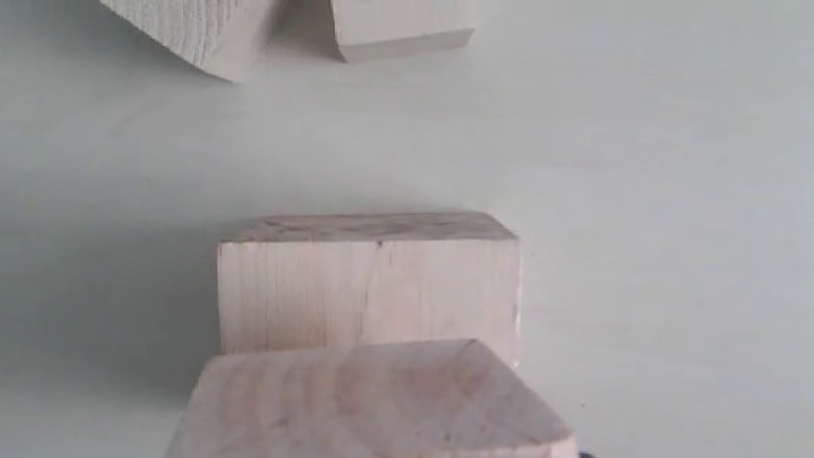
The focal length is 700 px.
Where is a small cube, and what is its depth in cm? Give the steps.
Pixel: (341, 279)
Endpoints: (220, 278), (520, 290)
Size in the image = √((520 - 220)² + (290 - 278)²) = 300 px
Physical size ≈ 7.8 cm
Depth = focal length · physical size / size in the image = 700 · 7.8 / 300 = 18.2 cm
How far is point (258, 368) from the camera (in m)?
0.136
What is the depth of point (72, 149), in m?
0.261
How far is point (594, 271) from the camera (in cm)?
25.8
